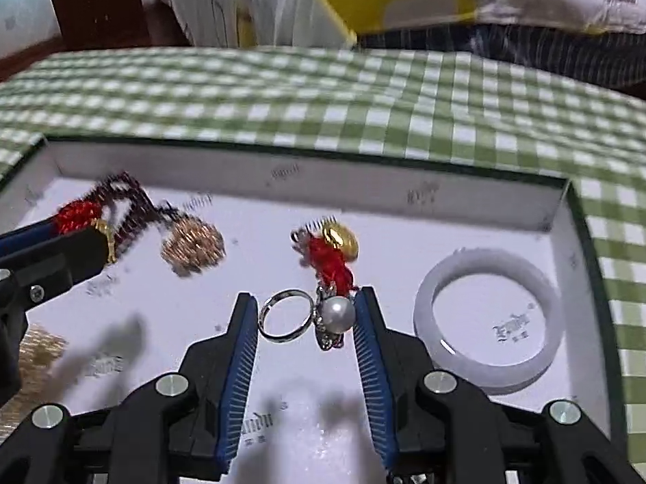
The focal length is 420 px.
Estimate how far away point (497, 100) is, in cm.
33.5
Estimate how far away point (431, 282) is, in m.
0.178
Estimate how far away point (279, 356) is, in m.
0.165
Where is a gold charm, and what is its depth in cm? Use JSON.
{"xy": [195, 243], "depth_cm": 20.5}
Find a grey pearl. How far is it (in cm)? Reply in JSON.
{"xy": [335, 311], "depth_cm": 11.3}
